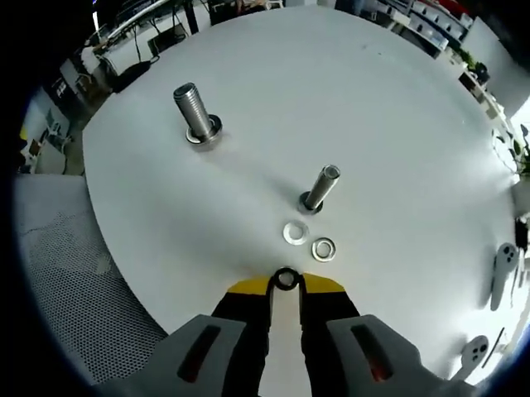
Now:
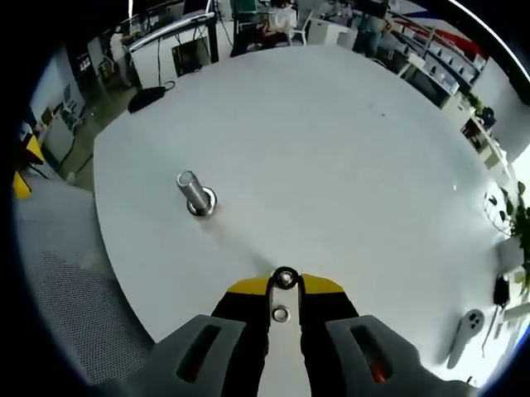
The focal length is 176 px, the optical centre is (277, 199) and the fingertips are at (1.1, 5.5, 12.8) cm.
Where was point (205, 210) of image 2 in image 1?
[207, 137]
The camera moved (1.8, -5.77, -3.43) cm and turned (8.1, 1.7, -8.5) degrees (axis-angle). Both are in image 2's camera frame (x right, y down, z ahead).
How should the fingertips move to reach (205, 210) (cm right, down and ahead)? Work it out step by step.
Match in image 1: (207, 137)
Lens distortion: too large to triangulate
Estimated depth ≈ 18.1 cm
Right of the camera ≈ -7.9 cm
Down from the camera ≈ 1.2 cm
Offset = (right, down, depth) − fingertips = (-7.9, 1.2, 18.1) − (1.1, 5.5, 12.8) = (-9.0, -4.3, 5.3) cm
Is that point where the fingertips would close? no
